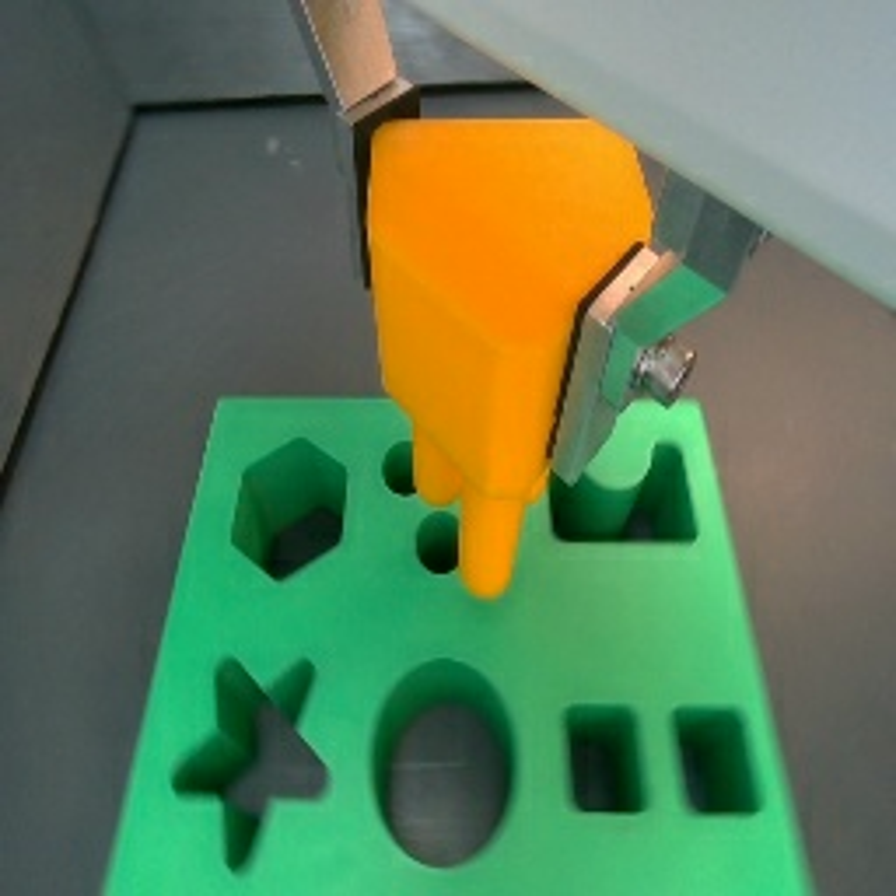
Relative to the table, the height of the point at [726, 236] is 20 centimetres.
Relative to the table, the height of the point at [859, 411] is 0 centimetres.
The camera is 26 centimetres above the table.
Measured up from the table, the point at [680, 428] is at 5 centimetres.
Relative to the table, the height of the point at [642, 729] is 5 centimetres.
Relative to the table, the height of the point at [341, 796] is 5 centimetres.
